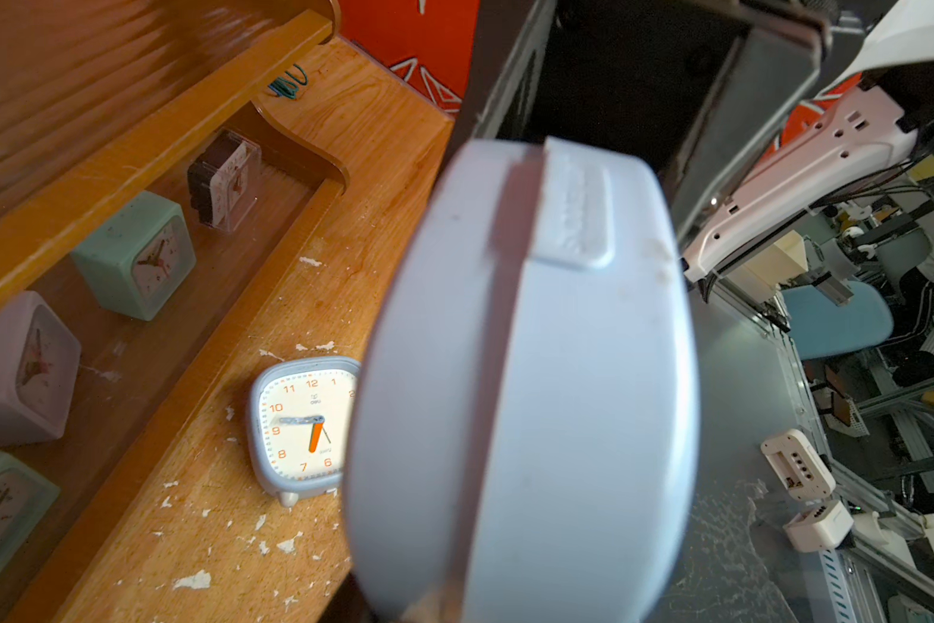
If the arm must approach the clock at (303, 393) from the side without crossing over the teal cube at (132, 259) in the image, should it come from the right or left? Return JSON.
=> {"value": "right"}
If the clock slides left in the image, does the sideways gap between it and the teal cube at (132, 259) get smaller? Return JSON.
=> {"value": "yes"}
